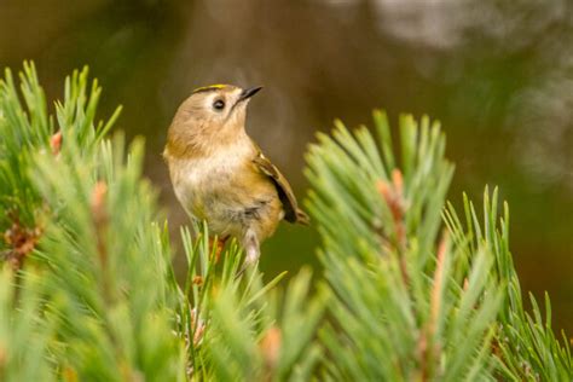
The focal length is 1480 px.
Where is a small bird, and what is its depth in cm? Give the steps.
Position in the image: (226, 169)
Edge pixels: (192, 92), (258, 259)
Size in the image = sqrt((258 - 192)**2 + (259 - 92)**2) = 180 px
True size ~ 5.7 cm
Depth = focal length * true size / size in the image = 1480 * 5.7 / 180 = 46.9 cm
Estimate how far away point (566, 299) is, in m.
0.454
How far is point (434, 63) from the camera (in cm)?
49.8
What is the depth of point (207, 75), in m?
0.543
